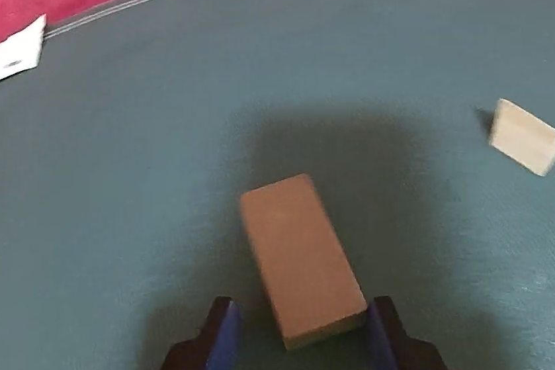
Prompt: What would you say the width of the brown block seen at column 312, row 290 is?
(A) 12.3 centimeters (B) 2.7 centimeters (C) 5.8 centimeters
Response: (B) 2.7 centimeters

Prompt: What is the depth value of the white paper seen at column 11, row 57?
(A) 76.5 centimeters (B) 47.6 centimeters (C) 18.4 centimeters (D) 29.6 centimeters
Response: (D) 29.6 centimeters

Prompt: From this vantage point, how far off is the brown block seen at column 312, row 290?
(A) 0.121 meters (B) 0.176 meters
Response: (A) 0.121 meters

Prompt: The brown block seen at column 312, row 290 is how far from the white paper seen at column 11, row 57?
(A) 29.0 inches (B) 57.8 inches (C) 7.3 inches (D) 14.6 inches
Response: (D) 14.6 inches

